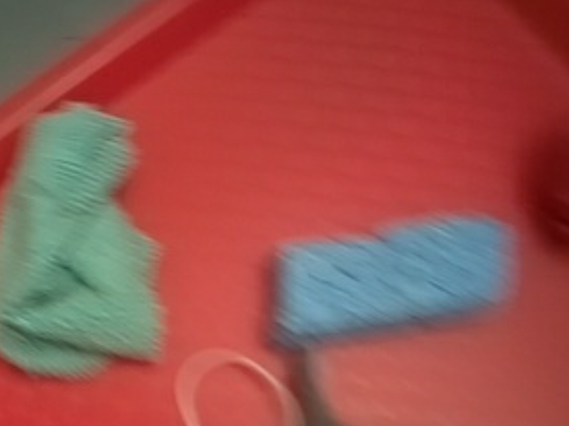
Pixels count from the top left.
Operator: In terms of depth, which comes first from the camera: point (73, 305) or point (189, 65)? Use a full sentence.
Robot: Of point (189, 65) and point (73, 305), the one nearer the lens is point (73, 305).
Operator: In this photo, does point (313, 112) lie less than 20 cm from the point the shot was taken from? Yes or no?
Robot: No
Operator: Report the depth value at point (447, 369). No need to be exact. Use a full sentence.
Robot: Along the camera's viewing axis, point (447, 369) is 23 cm out.
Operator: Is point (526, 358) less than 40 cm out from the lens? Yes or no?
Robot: Yes
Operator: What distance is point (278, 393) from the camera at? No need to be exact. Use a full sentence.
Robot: By my estimate, point (278, 393) is 22 cm from the camera.
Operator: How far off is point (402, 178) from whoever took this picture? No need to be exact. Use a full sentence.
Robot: Point (402, 178) has a depth from the camera of 25 cm.
